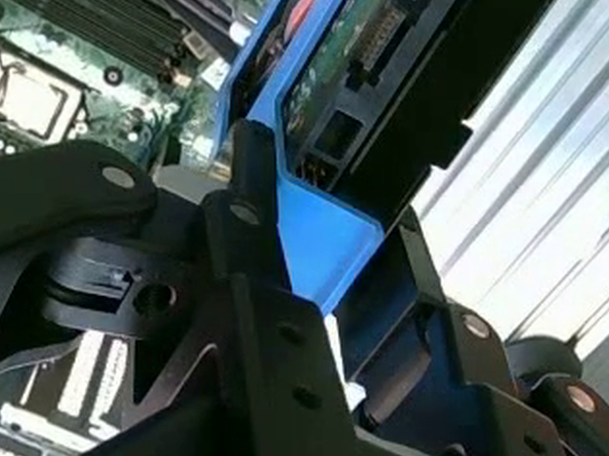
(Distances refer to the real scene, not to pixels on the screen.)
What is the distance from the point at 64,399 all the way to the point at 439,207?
0.268 metres

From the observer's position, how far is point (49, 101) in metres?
0.444

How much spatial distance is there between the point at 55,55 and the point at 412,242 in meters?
0.352

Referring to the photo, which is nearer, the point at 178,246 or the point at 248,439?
the point at 248,439

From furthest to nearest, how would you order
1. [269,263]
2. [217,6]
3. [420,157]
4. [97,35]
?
[97,35], [217,6], [420,157], [269,263]

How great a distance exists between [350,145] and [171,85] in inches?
13.08

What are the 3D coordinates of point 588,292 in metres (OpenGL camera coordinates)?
(0.201, -0.046, -0.552)

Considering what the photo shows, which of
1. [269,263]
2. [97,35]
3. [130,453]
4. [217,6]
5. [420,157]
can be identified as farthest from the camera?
[97,35]

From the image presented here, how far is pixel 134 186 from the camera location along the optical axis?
108 millimetres

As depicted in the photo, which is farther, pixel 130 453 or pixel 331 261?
pixel 331 261

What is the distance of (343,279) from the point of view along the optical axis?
0.140 metres

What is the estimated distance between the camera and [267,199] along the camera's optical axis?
0.126 meters

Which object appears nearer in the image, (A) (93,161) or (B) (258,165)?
(A) (93,161)

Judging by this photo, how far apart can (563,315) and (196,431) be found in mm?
525

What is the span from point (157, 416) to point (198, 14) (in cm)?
30.7

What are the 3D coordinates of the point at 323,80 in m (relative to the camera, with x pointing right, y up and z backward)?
(0.003, 0.026, -0.137)

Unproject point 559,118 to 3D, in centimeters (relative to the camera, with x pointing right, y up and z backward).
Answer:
(15.8, 6.8, -48.7)

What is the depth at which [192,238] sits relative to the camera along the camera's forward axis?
11.4 cm

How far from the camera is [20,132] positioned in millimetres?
456

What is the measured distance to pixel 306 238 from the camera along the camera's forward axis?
13.5cm

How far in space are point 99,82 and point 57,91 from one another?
0.084ft

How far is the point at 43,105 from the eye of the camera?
0.445m

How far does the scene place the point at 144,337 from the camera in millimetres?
108
